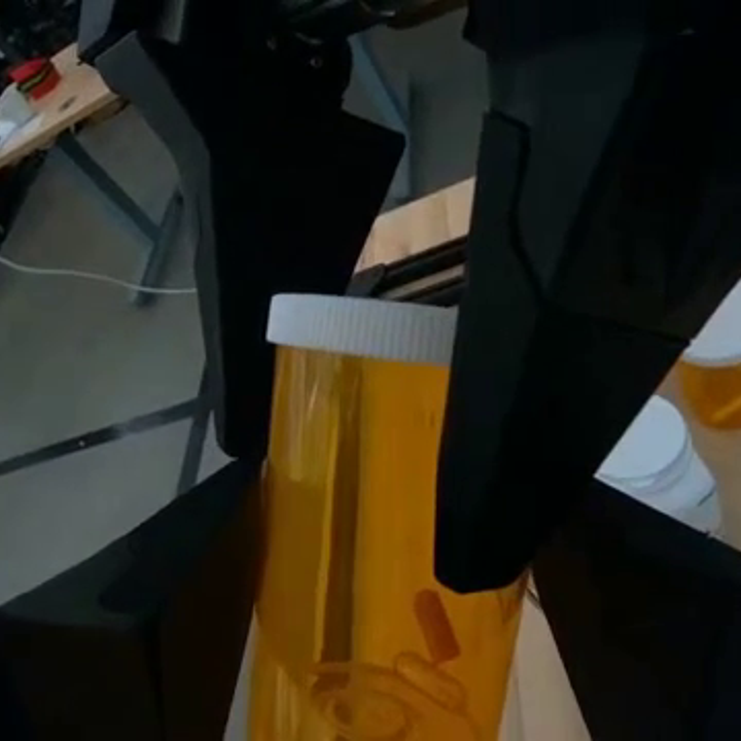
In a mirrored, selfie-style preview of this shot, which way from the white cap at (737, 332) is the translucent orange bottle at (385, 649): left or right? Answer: Right
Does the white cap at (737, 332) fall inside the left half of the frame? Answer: No
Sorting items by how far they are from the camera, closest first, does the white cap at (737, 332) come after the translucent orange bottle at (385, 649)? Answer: Yes
